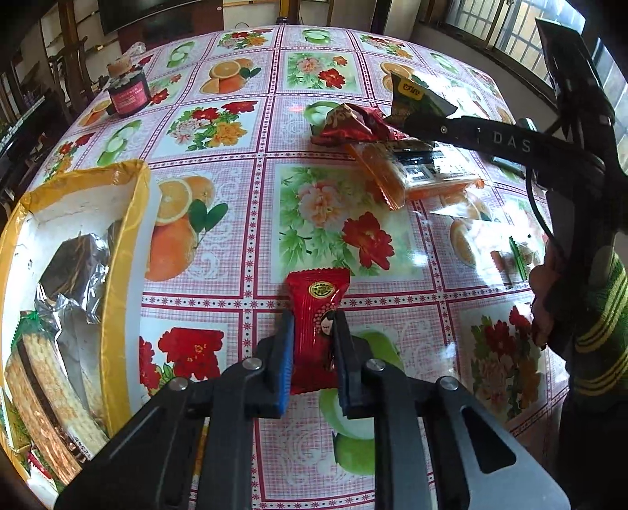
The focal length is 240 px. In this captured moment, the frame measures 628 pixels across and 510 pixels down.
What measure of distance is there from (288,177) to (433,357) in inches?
6.15

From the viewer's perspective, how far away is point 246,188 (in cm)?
16.3

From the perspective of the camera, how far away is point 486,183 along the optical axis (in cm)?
20.4

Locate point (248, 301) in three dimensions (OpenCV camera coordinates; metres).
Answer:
(-0.035, 0.023, 0.128)

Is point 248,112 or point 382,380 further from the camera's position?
point 248,112

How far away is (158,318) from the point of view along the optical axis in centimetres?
11.8

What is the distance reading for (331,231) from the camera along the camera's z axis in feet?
0.50

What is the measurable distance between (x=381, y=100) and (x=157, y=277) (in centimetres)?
29.9

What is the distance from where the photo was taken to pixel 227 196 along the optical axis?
0.16 metres

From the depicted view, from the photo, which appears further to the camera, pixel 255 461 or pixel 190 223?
pixel 190 223

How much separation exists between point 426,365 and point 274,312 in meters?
0.09

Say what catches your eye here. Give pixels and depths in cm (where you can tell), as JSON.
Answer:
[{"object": "dark red jar", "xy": [127, 94]}, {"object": "clear-wrapped snack", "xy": [506, 251]}, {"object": "red snack packet", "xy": [317, 330], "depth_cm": 11.1}, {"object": "yellow-rimmed box", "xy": [126, 251], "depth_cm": 10.2}]

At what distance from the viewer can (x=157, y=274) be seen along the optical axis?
13.0 centimetres

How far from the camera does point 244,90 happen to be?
23.3cm

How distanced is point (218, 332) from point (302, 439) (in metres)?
0.07

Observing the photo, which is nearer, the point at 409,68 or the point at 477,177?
the point at 477,177

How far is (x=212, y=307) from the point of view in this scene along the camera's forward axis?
125mm

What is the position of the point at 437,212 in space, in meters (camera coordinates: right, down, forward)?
(0.100, -0.037, 0.172)
